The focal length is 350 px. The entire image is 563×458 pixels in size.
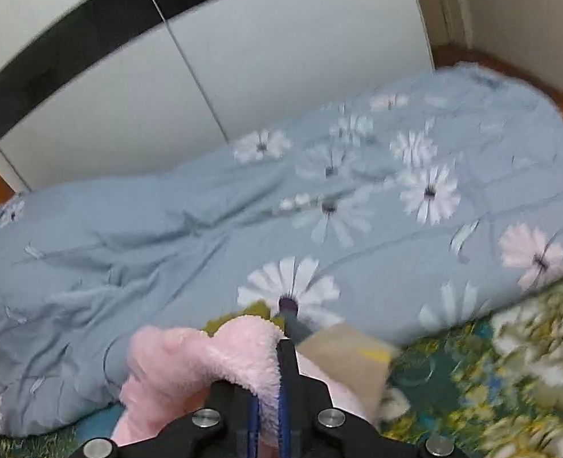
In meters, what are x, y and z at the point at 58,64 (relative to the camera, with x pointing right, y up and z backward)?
(-0.926, 0.721, -1.156)

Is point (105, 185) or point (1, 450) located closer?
point (1, 450)

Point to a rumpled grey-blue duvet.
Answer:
[256,226]

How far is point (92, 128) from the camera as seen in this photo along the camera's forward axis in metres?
1.377

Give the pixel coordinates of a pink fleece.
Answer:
(198,368)

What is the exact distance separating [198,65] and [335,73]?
57.0 centimetres

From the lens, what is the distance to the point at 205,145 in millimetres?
1533

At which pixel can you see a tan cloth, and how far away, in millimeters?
(350, 357), 447 millimeters

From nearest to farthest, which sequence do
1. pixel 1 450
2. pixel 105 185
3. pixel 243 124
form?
pixel 1 450
pixel 105 185
pixel 243 124

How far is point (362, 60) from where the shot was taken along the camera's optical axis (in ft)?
4.459

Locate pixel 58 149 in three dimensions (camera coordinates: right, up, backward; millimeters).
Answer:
(-1049, 396, -1399)

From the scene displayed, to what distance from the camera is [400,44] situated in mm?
1322

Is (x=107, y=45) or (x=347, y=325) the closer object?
(x=347, y=325)

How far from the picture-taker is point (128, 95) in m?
1.323

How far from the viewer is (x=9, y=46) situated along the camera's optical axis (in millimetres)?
1026

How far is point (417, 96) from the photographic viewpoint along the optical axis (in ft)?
3.595

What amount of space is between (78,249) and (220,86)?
2.940 feet

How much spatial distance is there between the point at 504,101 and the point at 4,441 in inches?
72.21

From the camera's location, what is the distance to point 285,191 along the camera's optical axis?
0.916 meters

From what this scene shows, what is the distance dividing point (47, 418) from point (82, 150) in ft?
3.976
